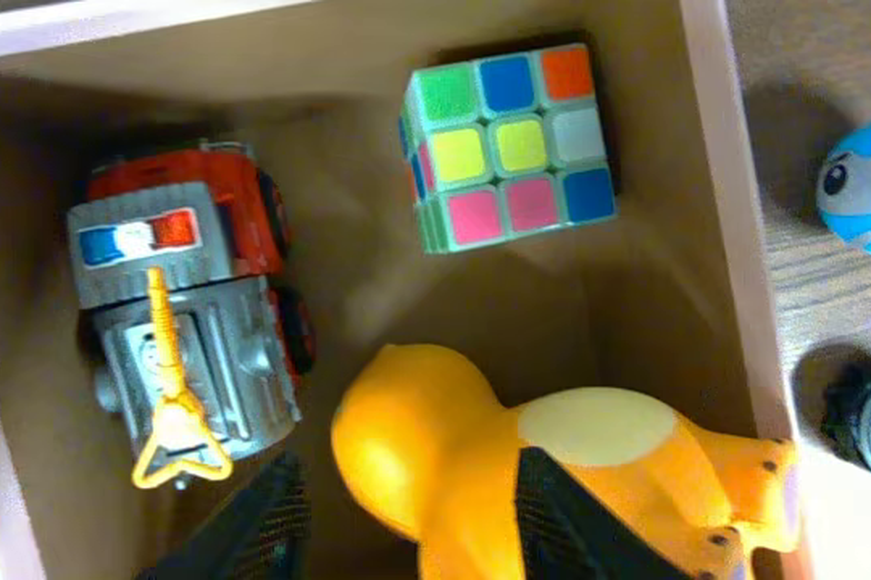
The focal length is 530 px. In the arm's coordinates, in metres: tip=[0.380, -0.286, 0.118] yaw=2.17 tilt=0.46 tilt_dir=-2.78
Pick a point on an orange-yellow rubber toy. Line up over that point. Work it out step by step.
Orange-yellow rubber toy: pixel (445, 451)
Going straight down, the gripper lands at: (386, 391)
Offset right in the picture ~ 0.016 m
Offset up in the picture ~ -0.015 m
Picture right, in the arm's axes = (cos(yaw), sin(yaw)) = (cos(2.17), sin(2.17)) = (-0.564, 0.826)
Picture up, in the arm's axes = (-sin(yaw), cos(yaw)) = (-0.826, -0.564)
Move = offset right * picture right + offset up * picture up = 0.016 * (-0.564, 0.826) + (-0.015) * (-0.826, -0.564) = (0.003, 0.022) m
Goal = tip + move = (0.380, -0.286) + (0.003, 0.022) = (0.383, -0.264) m
Distance to move = sqrt(0.003**2 + 0.022**2) = 0.022 m
Lined up before moving (within 0.02 m)? 0.022 >= 0.02, so no
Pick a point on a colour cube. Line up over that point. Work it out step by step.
Colour cube: pixel (508, 145)
Going straight down, the gripper lands at: (386, 391)
Offset right in the picture ~ 0.037 m
Offset up in the picture ~ 0.079 m
Picture right, in the arm's axes = (cos(yaw), sin(yaw)) = (cos(2.17), sin(2.17)) = (-0.564, 0.826)
Picture up, in the arm's axes = (-sin(yaw), cos(yaw)) = (-0.826, -0.564)
Move = offset right * picture right + offset up * picture up = 0.037 * (-0.564, 0.826) + 0.079 * (-0.826, -0.564) = (-0.086, -0.014) m
Goal = tip + move = (0.380, -0.286) + (-0.086, -0.014) = (0.294, -0.300) m
Distance to move = sqrt((-0.086)**2 + (-0.014)**2) = 0.087 m
Lined up before moving (within 0.02 m)? 0.087 >= 0.02, so no
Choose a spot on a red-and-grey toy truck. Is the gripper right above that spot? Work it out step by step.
Red-and-grey toy truck: pixel (189, 306)
Going straight down, the gripper lands at: (386, 391)
Offset right in the picture ~ -0.055 m
Offset up in the picture ~ 0.029 m
Picture right, in the arm's axes = (cos(yaw), sin(yaw)) = (cos(2.17), sin(2.17)) = (-0.564, 0.826)
Picture up, in the arm's axes = (-sin(yaw), cos(yaw)) = (-0.826, -0.564)
Move = offset right * picture right + offset up * picture up = -0.055 * (-0.564, 0.826) + 0.029 * (-0.826, -0.564) = (0.007, -0.062) m
Goal = tip + move = (0.380, -0.286) + (0.007, -0.062) = (0.387, -0.348) m
Distance to move = sqrt(0.007**2 + (-0.062)**2) = 0.062 m
Lined up (within 0.02 m)? 0.062 >= 0.02, so no
